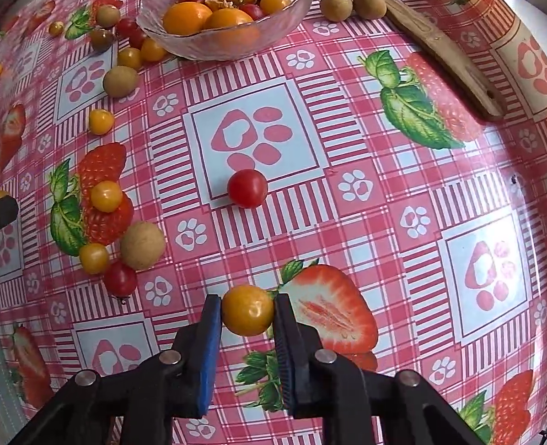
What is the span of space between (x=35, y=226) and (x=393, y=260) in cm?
27.0

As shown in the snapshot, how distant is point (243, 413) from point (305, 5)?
0.253 m

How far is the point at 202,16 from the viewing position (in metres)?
0.152

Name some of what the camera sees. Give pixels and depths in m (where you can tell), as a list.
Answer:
- red tomato (247, 188): 0.144 m
- wooden board (435, 40): 0.155 m
- glass bowl (298, 7)

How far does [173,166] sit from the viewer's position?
0.167 metres

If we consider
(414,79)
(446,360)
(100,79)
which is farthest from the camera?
(100,79)

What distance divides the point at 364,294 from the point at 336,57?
0.154 meters

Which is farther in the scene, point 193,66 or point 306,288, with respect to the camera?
point 193,66

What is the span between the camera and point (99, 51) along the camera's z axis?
0.190 metres

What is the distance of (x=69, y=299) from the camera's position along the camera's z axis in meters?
0.163

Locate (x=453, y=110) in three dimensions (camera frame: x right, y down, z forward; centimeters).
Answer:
(12.7, -7.8, 15.5)

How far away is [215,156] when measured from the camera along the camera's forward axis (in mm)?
166

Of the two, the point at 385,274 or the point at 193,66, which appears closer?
the point at 385,274

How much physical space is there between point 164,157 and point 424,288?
17.9 centimetres

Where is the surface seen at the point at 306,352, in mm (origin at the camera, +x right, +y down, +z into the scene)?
(11, 39, 79)

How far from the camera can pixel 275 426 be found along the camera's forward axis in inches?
5.47

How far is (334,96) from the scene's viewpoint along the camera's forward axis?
16.4 cm

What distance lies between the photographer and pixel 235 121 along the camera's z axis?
168 mm
